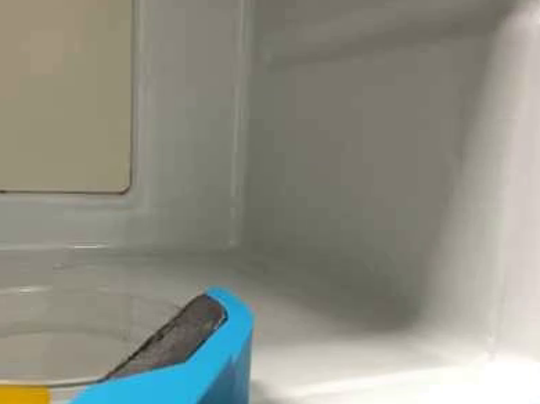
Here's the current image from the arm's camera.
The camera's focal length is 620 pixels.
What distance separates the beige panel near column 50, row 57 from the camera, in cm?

28.9 centimetres

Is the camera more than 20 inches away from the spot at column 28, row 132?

nope

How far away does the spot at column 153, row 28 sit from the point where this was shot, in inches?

12.3 inches

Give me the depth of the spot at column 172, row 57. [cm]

31.8 centimetres

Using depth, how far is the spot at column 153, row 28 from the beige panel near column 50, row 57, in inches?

2.1 inches

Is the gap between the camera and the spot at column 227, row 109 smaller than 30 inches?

yep

